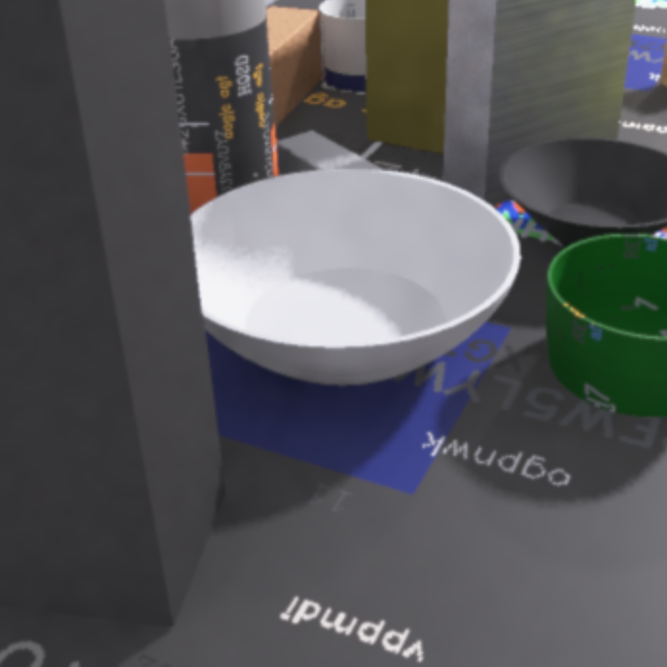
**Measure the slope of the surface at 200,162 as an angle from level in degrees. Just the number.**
90

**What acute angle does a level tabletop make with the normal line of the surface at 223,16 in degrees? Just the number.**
0

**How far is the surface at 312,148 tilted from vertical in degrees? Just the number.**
89

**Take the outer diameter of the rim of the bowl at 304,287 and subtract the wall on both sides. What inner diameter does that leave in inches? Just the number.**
5.0

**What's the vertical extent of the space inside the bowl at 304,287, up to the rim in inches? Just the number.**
1.3

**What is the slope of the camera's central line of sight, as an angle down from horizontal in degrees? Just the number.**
35

